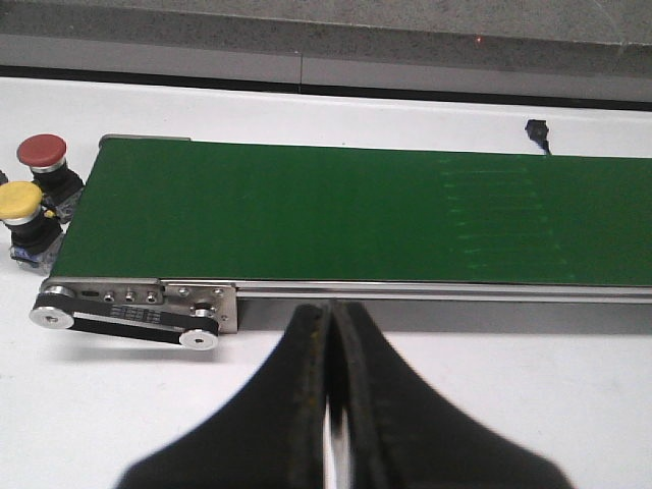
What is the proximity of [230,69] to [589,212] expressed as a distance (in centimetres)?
42.7

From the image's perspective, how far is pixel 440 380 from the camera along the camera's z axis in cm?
39.6

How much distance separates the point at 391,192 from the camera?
43.1cm

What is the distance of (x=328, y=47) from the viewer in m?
0.584

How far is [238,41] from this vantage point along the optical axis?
22.75 inches

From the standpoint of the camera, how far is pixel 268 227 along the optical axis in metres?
0.393

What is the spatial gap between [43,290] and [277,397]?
322mm

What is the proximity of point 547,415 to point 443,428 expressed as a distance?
0.370 meters

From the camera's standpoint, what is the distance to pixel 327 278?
365mm

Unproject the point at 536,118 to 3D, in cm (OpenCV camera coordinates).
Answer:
(26.5, -13.1, 63.6)

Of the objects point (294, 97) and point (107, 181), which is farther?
point (294, 97)

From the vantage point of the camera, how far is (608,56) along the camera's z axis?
23.66 inches

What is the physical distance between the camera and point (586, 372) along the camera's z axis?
411 mm

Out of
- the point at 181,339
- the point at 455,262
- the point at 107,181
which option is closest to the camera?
the point at 181,339

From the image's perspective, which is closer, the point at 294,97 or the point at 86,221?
the point at 86,221

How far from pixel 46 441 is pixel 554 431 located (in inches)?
14.28

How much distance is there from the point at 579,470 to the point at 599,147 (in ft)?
1.297

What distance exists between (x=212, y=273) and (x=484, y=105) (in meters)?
0.447

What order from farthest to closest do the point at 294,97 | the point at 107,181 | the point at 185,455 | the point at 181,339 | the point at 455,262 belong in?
the point at 294,97 > the point at 107,181 > the point at 455,262 > the point at 181,339 > the point at 185,455

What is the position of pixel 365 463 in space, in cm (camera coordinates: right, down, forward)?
(0.5, 3.2, 6.8)

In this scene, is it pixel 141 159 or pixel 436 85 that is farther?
pixel 436 85

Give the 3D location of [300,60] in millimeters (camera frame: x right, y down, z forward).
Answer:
(-32, -194, 603)

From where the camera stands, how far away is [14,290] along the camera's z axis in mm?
413
